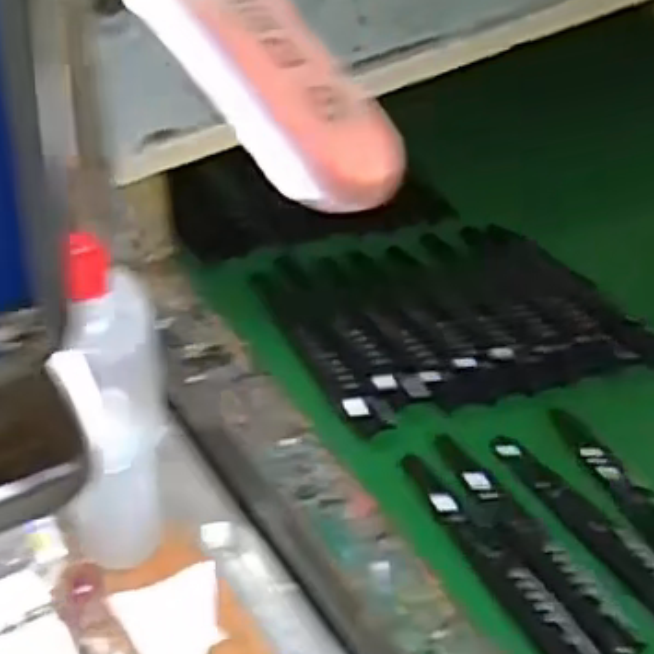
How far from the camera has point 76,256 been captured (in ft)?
2.13

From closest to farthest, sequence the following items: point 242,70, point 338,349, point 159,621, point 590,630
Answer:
point 242,70 < point 590,630 < point 159,621 < point 338,349

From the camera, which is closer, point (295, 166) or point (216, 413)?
point (295, 166)

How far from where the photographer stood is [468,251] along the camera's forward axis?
2.791ft

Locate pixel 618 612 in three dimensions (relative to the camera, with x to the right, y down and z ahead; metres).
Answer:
(0.159, 0.157, 0.573)

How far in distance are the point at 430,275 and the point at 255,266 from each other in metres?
0.14

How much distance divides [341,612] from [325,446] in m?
0.11

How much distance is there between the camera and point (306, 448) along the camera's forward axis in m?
0.67

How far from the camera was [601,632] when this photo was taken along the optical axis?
1.879 feet

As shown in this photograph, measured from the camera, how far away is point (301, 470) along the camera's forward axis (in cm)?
65.6

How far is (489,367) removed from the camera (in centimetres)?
72.2

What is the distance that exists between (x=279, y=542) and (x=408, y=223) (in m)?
0.33

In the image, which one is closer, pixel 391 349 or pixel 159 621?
pixel 159 621

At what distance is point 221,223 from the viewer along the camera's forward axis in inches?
34.22

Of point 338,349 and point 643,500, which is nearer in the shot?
point 643,500

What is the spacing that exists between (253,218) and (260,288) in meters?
0.12

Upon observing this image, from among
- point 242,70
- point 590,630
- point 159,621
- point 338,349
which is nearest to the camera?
point 242,70

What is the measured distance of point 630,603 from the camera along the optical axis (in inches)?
22.83

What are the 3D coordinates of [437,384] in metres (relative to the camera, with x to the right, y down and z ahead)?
(0.074, 0.039, 0.710)

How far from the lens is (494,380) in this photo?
2.342 ft

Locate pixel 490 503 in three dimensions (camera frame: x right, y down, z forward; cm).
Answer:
(10.1, 10.9, 64.3)

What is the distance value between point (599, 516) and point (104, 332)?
12.91 inches

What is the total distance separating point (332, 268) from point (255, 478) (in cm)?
19.0
